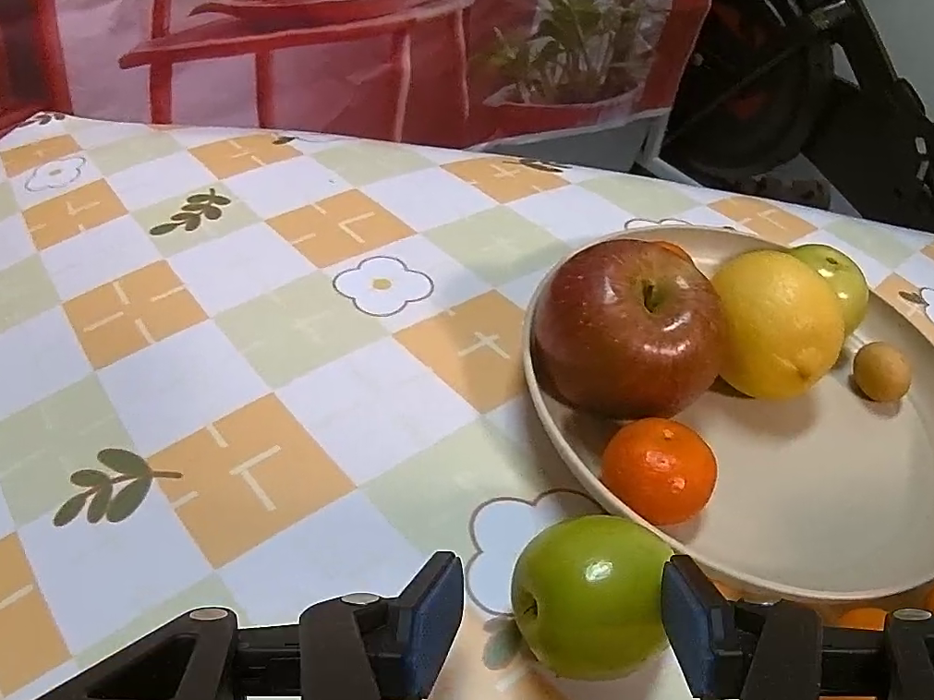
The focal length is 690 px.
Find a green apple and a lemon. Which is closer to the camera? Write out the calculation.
Green apple: at (585, 584), depth ≈ 16.4 cm
Lemon: at (785, 321), depth ≈ 23.8 cm
Depths: 16.4 < 23.8
Closer: green apple
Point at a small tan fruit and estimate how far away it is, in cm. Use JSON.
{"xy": [878, 371], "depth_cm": 27.9}
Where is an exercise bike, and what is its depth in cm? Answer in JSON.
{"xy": [759, 101], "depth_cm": 119.0}
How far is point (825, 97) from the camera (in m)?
1.11
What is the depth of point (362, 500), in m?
0.22
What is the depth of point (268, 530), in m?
0.20
